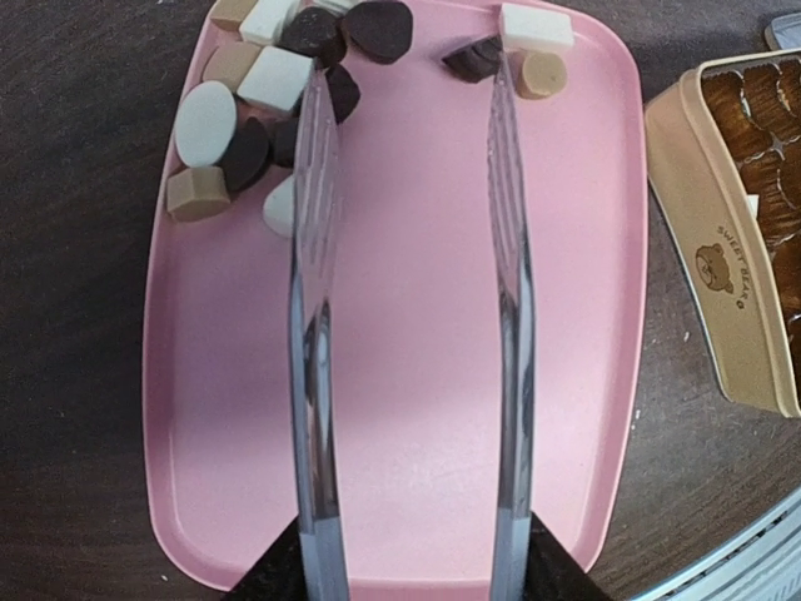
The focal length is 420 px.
Query: Please give the horizontal and the vertical move that line up the jaws with the pink tray near 416,299.
Result: Left by 0 mm / up by 18 mm
Query: how far sideways is the chocolate near 377,28 from the tool tip
Result: Left by 17 mm
Query: Would moving the gripper 290 mm in its pointing direction leave it still before the chocolate near 377,28?
A. Yes
B. No
Result: B. No
Query: What up/down adjustment of the end effector, in its own frame, centers it on the chocolate near 377,28?
A. down by 136 mm
B. up by 136 mm
Result: B. up by 136 mm
